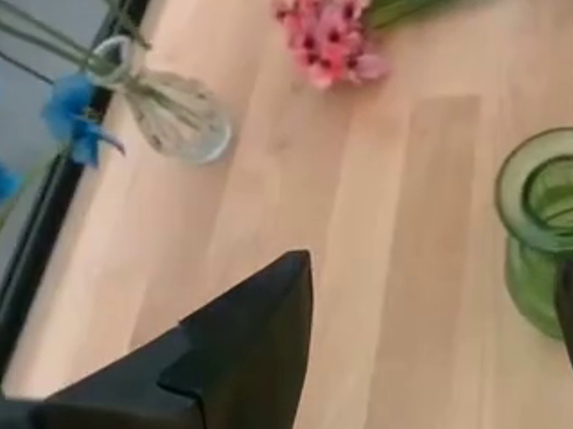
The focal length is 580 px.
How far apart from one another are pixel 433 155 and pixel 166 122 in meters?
0.194

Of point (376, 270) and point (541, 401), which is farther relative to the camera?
point (376, 270)

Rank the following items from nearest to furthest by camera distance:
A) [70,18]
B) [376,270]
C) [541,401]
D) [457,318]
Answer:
[541,401], [457,318], [376,270], [70,18]

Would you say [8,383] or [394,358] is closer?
[394,358]

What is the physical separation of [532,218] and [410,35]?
0.269m

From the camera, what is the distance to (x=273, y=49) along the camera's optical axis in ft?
1.628

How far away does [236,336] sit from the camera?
0.075 m

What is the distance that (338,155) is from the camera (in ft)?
1.369

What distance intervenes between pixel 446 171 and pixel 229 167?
0.176 meters

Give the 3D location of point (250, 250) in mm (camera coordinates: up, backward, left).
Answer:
(-25, -422, 24)

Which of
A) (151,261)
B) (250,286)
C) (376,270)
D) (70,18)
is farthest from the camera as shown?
(70,18)

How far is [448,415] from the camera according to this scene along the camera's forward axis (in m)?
0.311

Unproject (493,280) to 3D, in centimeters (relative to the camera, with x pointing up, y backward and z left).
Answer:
(-3.9, -32.6, -12.0)

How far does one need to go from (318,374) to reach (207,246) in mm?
135

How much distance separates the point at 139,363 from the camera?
0.231 feet

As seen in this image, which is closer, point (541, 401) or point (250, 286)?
point (250, 286)

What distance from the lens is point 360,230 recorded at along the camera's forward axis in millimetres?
384

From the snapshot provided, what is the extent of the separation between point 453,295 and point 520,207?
145 mm

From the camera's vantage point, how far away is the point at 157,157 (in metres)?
0.510

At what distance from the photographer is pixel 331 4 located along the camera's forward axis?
1.408 ft

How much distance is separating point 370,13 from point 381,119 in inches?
3.33

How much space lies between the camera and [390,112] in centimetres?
41.0

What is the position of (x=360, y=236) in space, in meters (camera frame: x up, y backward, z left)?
(-0.014, -0.382, -0.049)
